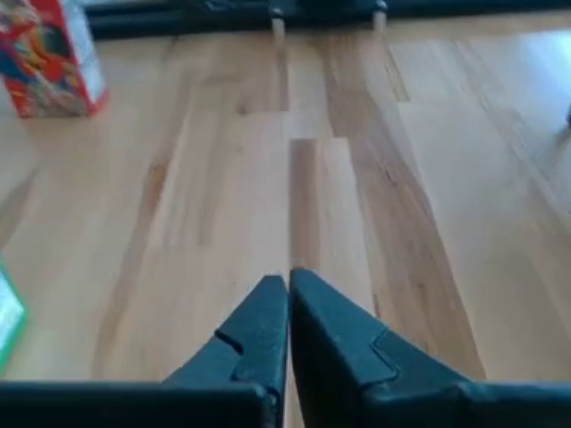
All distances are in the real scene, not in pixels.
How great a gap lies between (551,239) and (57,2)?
14.63 inches

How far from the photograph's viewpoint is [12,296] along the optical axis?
0.243 meters

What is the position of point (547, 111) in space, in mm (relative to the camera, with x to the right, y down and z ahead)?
(198, -78, 391)

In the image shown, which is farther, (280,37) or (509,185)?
(280,37)

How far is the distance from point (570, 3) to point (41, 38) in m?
0.527

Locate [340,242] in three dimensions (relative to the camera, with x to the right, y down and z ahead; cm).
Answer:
(3.1, 1.7, 29.5)

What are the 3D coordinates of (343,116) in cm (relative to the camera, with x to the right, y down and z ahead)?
(4.5, -7.8, 40.1)

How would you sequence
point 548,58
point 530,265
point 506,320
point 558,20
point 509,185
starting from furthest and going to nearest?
point 558,20 > point 548,58 > point 509,185 > point 530,265 > point 506,320

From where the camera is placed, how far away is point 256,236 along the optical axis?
0.302m

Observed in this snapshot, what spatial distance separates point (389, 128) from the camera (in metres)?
0.384

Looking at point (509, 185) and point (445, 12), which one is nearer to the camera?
point (509, 185)

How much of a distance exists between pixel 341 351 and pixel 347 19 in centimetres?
51.6

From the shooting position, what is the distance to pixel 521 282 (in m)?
0.269

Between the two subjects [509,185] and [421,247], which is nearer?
[421,247]

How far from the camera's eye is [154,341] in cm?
24.7

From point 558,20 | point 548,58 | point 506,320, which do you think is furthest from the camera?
point 558,20

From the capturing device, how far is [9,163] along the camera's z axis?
37.1 cm

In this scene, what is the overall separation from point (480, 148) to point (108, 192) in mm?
264

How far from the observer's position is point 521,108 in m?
0.397

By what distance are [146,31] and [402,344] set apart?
0.556 m

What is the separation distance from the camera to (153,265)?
28.6cm

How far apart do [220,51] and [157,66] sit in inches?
2.65

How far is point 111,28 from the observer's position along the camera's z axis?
548 mm
